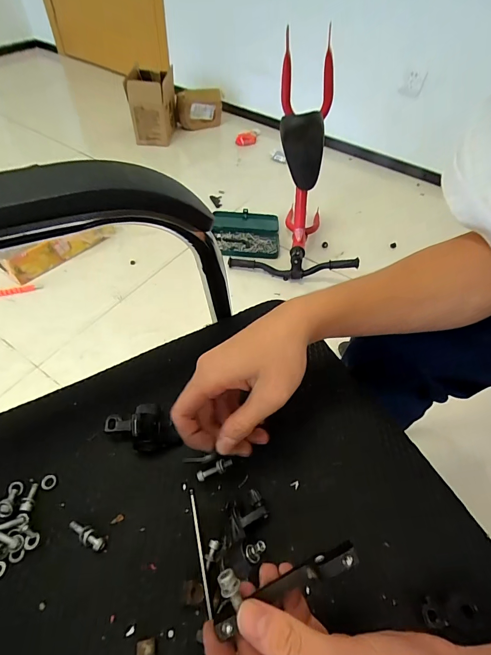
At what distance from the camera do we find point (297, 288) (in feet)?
3.642

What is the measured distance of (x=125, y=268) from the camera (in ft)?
3.321

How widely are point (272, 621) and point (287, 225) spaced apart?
115.1cm

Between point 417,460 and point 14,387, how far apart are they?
88.9 centimetres

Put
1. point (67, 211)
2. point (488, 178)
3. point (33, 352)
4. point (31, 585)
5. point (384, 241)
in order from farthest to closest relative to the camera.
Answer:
point (384, 241)
point (33, 352)
point (488, 178)
point (31, 585)
point (67, 211)

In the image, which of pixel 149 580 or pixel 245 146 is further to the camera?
pixel 245 146

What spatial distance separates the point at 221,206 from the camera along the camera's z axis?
1.347 metres

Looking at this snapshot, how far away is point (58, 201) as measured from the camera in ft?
0.713

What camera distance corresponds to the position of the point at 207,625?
193 mm

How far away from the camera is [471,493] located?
81.3 cm

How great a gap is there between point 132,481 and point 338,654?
20.5cm

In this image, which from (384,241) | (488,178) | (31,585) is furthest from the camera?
(384,241)

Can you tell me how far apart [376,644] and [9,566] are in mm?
268

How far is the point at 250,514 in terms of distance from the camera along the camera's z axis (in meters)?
0.282

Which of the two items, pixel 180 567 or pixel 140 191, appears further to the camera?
pixel 180 567

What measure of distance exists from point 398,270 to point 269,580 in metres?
0.269

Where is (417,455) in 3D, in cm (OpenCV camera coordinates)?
(16.6, 12.4, 33.3)

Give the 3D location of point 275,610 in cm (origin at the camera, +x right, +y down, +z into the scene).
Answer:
(1.6, 15.2, 18.5)

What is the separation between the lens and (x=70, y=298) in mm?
970

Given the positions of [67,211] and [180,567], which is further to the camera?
[180,567]

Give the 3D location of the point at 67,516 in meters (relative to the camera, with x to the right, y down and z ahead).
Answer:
(-0.149, 0.158, 0.289)

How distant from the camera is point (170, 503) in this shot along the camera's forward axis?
0.981 feet

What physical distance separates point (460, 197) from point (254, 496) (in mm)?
325
